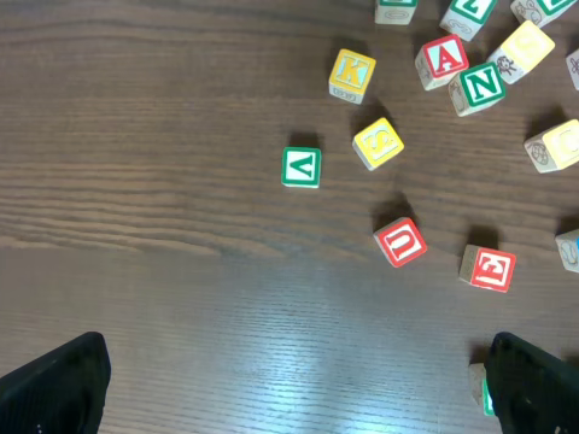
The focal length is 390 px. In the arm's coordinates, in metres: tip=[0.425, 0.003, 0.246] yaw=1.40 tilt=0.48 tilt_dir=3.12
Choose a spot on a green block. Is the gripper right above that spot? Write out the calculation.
Green block: at (303, 158)
Going straight down, the gripper lands at: (315, 261)
Offset right in the picture: about -0.009 m
Offset up in the picture: about 0.087 m
Picture right, in the arm's axes = (cos(yaw), sin(yaw)) = (cos(1.40), sin(1.40)) = (0.170, 0.985)
Picture up, in the arm's axes = (-sin(yaw), cos(yaw)) = (-0.985, 0.170)
Move = offset right * picture right + offset up * picture up = -0.009 * (0.170, 0.985) + 0.087 * (-0.985, 0.170) = (-0.087, 0.006) m
Goal = tip + move = (0.425, 0.003) + (-0.087, 0.006) = (0.338, 0.009) m
Length of the move = sqrt((-0.087)^2 + 0.006^2) = 0.087 m
Lined up (within 0.02 m)? 0.087 >= 0.02, so no
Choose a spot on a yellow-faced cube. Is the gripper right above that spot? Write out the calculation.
Yellow-faced cube: at (354, 66)
Going straight down, the gripper lands at: (315, 261)
Offset right in the picture: about 0.031 m
Offset up in the picture: about 0.160 m
Picture right, in the arm's axes = (cos(yaw), sin(yaw)) = (cos(1.40), sin(1.40)) = (0.170, 0.985)
Picture up, in the arm's axes = (-sin(yaw), cos(yaw)) = (-0.985, 0.170)
Move = offset right * picture right + offset up * picture up = 0.031 * (0.170, 0.985) + 0.160 * (-0.985, 0.170) = (-0.152, 0.058) m
Goal = tip + move = (0.425, 0.003) + (-0.152, 0.058) = (0.273, 0.061) m
Length of the move = sqrt((-0.152)^2 + 0.058^2) = 0.163 m
Lined up (within 0.02 m)? 0.163 >= 0.02, so no
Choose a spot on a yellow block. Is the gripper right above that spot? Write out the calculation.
Yellow block: at (527, 46)
Going straight down, the gripper lands at: (315, 261)
Offset right in the picture: about 0.164 m
Offset up in the picture: about 0.171 m
Picture right, in the arm's axes = (cos(yaw), sin(yaw)) = (cos(1.40), sin(1.40)) = (0.170, 0.985)
Picture up, in the arm's axes = (-sin(yaw), cos(yaw)) = (-0.985, 0.170)
Move = offset right * picture right + offset up * picture up = 0.164 * (0.170, 0.985) + 0.171 * (-0.985, 0.170) = (-0.141, 0.191) m
Goal = tip + move = (0.425, 0.003) + (-0.141, 0.191) = (0.284, 0.194) m
Length of the move = sqrt((-0.141)^2 + 0.191^2) = 0.237 m
Lined up (within 0.02 m)? 0.237 >= 0.02, so no
